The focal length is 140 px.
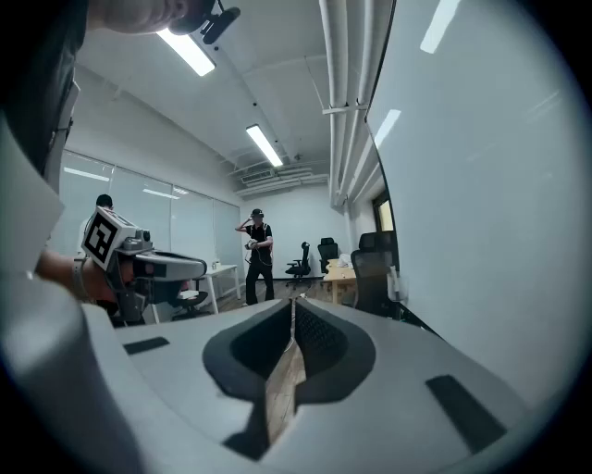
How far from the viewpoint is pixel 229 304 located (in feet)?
8.168

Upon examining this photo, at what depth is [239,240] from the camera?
4.026 m

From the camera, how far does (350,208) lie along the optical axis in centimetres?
330.1

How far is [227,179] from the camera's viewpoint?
11.829ft

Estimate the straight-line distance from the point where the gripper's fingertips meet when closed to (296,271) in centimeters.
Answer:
338.6

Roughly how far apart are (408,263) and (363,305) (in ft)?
2.951

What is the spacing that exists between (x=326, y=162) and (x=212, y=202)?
3.107 meters

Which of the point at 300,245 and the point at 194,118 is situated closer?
the point at 194,118

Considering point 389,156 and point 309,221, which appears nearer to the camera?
point 389,156

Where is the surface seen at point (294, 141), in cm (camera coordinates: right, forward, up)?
(-0.8, 277.0, 202.5)

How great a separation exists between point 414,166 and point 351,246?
10.088 ft

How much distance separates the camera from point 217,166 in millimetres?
3230

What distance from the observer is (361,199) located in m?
2.501

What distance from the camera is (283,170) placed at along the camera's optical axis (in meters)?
3.623

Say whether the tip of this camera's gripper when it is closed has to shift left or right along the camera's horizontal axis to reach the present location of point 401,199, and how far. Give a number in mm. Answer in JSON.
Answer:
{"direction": "right", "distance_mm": 389}

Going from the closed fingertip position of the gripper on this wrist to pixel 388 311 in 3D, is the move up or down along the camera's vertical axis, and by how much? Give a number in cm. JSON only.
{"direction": "down", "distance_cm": 65.9}

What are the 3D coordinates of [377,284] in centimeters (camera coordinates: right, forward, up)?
(73.8, 109.7, -46.3)

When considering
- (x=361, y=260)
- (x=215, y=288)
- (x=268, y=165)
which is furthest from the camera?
(x=268, y=165)

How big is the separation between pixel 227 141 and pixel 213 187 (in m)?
1.155

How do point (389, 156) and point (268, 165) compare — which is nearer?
point (389, 156)

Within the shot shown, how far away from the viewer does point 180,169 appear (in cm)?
217.8

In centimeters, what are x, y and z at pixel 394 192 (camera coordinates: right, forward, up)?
(38.6, 46.4, 15.8)

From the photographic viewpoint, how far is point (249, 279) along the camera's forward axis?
2385mm

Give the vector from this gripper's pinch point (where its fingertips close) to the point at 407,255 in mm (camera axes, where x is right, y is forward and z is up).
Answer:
(416, 318, -32)

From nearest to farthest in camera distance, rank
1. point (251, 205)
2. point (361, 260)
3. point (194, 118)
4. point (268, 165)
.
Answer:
1. point (361, 260)
2. point (194, 118)
3. point (268, 165)
4. point (251, 205)

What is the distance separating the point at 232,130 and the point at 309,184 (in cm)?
237.7

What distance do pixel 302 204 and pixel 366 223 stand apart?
1904 mm
